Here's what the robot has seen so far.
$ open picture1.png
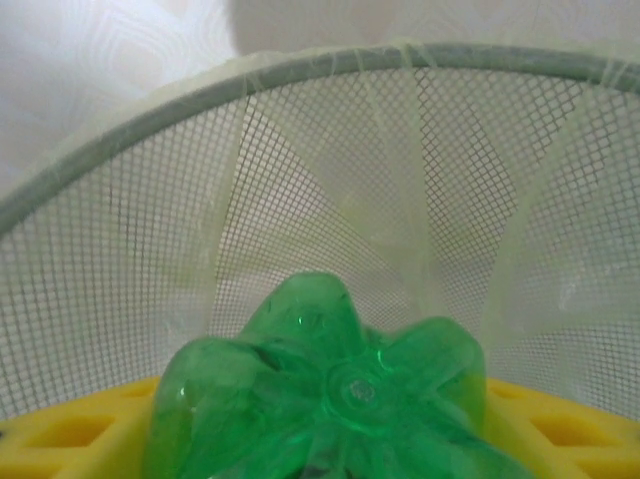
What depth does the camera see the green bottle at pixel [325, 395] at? Approximately 6.8 cm
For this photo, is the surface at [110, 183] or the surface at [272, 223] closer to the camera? The surface at [110, 183]
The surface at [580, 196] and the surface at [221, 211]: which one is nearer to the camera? The surface at [580, 196]
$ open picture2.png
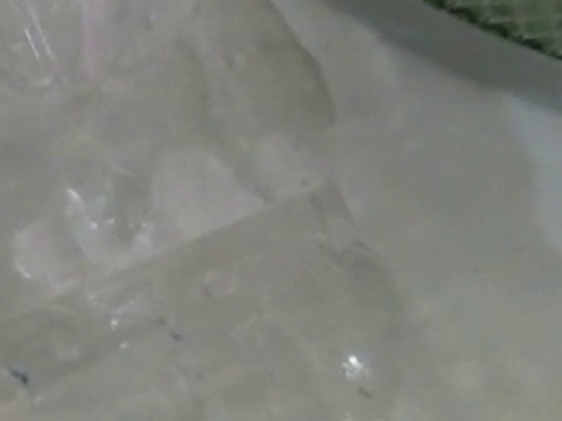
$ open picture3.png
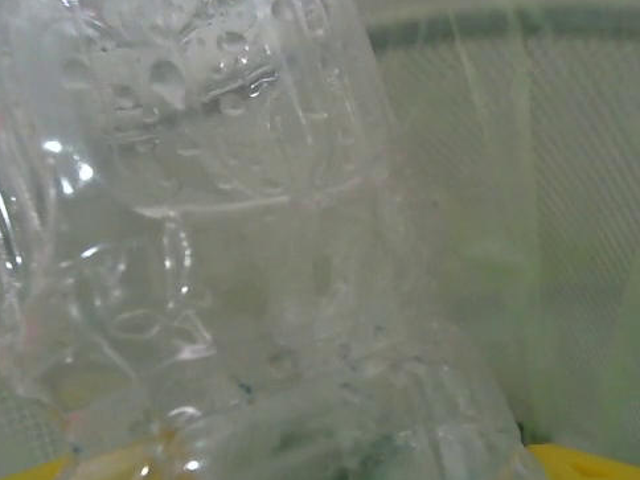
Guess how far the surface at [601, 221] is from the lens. Approximately 17.0 cm
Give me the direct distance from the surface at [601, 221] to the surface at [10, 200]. Approximately 16.8 cm
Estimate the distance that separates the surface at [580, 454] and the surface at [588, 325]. Approximately 14.5 cm
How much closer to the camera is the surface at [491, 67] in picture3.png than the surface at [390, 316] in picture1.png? 9.2 cm
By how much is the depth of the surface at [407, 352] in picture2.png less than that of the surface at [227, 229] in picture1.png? 7.6 cm
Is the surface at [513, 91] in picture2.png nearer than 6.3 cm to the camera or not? No
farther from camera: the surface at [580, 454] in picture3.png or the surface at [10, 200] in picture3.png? The surface at [10, 200] in picture3.png
